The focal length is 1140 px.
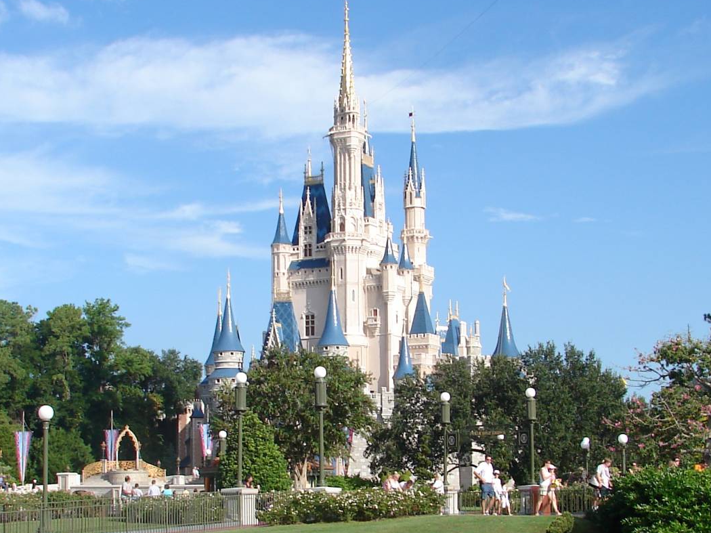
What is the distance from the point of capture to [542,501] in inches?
1170

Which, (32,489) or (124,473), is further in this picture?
(124,473)

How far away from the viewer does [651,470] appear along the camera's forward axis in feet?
80.3

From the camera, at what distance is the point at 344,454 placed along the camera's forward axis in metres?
62.8

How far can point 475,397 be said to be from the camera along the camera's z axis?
64.9 m

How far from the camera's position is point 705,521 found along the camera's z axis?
72.5ft

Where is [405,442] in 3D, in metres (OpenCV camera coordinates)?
(2.87, 10.05, 64.76)

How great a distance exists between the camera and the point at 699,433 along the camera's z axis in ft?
136

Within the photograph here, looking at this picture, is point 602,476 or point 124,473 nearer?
point 602,476

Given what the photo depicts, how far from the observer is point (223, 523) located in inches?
1208

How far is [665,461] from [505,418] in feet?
63.3

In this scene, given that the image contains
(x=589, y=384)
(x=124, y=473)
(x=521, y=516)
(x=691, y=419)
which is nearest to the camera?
(x=521, y=516)

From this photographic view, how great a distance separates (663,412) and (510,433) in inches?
759

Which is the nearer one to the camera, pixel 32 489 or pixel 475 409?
pixel 32 489

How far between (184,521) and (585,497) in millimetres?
11023

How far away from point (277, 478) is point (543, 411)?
25.4m

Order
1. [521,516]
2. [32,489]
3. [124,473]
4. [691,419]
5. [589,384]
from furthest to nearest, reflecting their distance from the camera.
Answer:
[124,473] → [589,384] → [32,489] → [691,419] → [521,516]

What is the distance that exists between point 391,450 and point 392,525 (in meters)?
39.0

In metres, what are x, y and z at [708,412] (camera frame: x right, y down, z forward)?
(12.88, 5.37, 42.04)

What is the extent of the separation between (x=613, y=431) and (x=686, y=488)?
3812 centimetres

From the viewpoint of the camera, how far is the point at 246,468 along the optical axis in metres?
38.9

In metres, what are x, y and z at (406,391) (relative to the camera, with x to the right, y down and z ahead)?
(2.95, 7.23, 65.87)

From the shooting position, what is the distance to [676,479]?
23.1 m
